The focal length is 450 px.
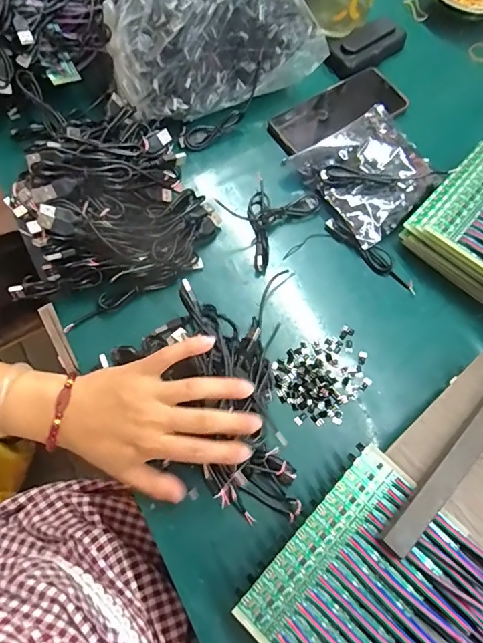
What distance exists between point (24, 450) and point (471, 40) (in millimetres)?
1047

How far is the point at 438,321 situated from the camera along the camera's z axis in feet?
1.483

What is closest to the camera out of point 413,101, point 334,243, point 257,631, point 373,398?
point 257,631

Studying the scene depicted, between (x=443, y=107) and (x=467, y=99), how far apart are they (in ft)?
0.108

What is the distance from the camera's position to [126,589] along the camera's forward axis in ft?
1.370

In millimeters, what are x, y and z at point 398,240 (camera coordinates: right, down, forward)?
(166, -85, 474)

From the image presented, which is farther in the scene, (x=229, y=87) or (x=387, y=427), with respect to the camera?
(x=229, y=87)

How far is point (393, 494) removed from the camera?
0.358m

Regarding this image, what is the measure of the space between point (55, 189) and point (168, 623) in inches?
15.77

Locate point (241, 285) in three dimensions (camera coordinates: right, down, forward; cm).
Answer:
(0.0, -3.8, 46.1)

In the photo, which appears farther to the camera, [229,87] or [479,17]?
[479,17]

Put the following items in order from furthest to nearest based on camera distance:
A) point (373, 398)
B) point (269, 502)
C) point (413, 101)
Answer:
point (413, 101)
point (373, 398)
point (269, 502)

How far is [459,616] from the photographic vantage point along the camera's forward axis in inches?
12.68

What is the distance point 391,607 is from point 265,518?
11.0 centimetres

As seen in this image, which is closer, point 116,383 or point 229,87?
point 116,383

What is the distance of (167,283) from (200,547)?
0.242m

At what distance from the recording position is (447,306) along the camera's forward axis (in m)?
0.457

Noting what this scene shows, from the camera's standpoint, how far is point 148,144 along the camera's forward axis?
0.451 metres

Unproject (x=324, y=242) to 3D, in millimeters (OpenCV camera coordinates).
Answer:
(89, -84, 481)

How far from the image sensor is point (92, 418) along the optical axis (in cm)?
34.9

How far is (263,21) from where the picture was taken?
1.539 feet

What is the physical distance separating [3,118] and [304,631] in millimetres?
586

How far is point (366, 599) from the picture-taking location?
1.082 feet
